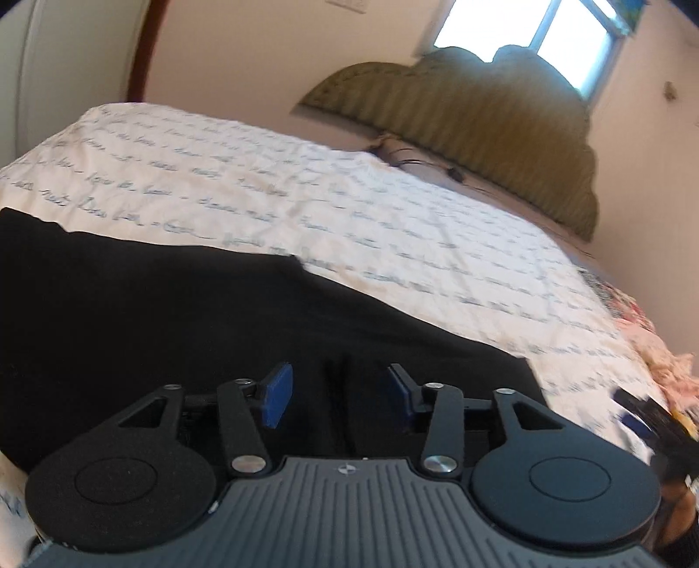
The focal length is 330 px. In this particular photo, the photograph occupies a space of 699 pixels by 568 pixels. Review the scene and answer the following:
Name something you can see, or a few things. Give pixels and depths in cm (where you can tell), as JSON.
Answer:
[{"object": "olive padded headboard", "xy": [459, 122], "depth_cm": 133.9}, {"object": "dark cable", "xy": [455, 174]}, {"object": "window", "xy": [524, 26]}]

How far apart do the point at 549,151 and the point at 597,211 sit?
793 mm

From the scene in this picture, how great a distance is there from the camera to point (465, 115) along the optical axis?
4.310ft

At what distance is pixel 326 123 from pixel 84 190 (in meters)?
1.258

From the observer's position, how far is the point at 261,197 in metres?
0.397

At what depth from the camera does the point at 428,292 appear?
383 mm

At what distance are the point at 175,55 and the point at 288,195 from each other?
130.0 centimetres

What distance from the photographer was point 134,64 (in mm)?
942

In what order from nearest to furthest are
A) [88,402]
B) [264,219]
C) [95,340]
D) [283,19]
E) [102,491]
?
[102,491]
[88,402]
[95,340]
[264,219]
[283,19]

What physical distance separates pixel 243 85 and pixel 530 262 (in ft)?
4.319

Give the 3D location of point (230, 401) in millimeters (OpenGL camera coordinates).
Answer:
(-34, -31, -88)

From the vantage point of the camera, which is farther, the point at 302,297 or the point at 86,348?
the point at 302,297

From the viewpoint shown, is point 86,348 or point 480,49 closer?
point 86,348

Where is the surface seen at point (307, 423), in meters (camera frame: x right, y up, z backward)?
(-0.024, -0.080, -0.192)

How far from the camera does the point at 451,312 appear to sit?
371 millimetres

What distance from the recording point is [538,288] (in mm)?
551

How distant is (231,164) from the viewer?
17.23 inches

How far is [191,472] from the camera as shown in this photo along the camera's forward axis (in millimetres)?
53
